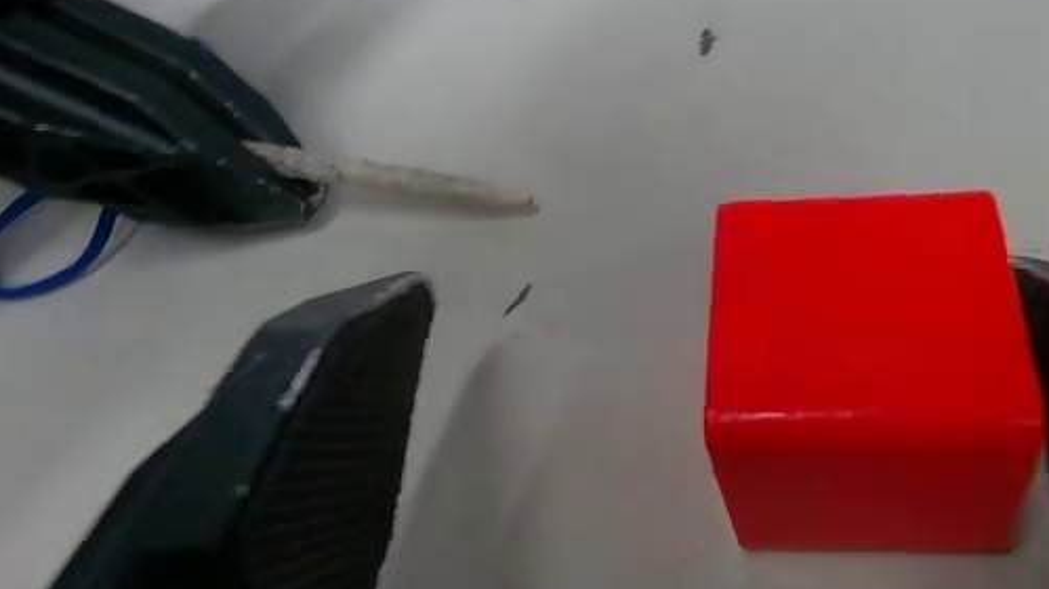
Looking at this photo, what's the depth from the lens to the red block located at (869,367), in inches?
The red block located at (869,367) sits about 3.0 inches away.
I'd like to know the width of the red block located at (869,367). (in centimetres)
My estimate is 2.9 centimetres.
